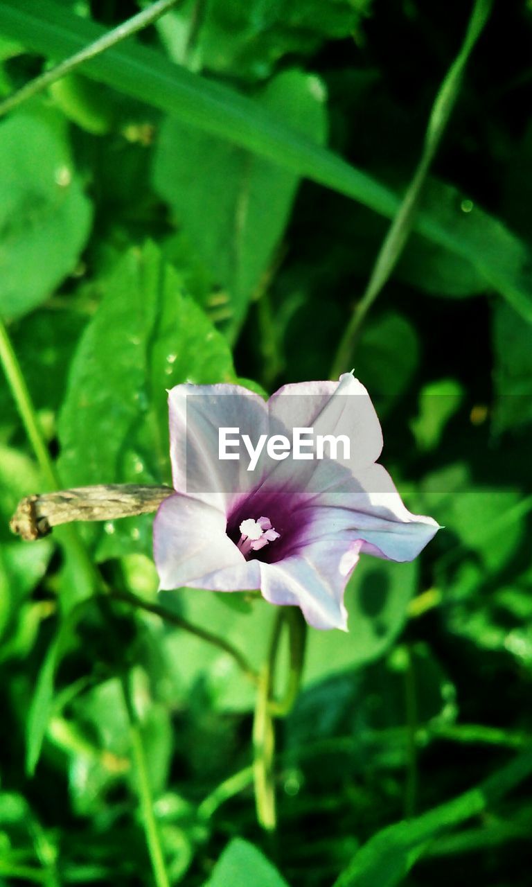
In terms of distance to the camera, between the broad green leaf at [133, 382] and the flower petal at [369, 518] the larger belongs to the broad green leaf.
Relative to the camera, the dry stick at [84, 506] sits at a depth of 11 cm.
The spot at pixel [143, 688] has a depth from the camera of 17 cm.
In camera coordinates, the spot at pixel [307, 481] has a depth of 11 cm.
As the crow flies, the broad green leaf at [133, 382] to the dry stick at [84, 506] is 2 cm.
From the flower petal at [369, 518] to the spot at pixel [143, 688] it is 7 cm.
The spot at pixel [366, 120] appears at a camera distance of 15 cm.
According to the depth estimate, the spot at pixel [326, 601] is 10 cm from the camera.
